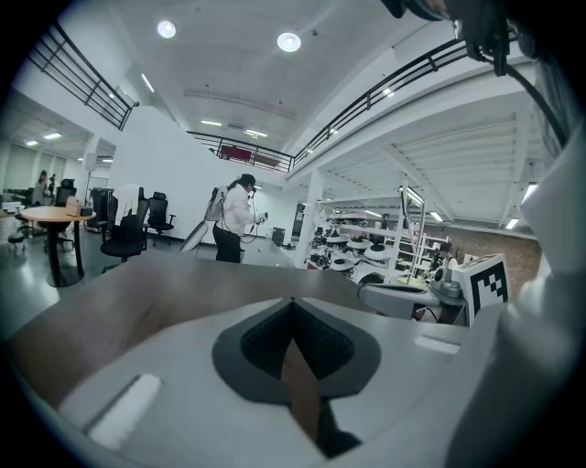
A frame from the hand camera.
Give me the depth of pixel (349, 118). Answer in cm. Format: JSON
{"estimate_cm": 245.6}
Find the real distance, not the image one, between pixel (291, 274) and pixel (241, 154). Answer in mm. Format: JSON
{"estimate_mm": 5445}
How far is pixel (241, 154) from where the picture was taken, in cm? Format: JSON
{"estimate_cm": 471.1}
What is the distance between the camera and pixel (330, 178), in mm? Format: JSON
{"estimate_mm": 3632}
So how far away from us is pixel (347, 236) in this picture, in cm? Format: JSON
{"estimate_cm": 231.1}
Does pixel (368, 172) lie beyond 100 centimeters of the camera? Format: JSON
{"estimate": true}
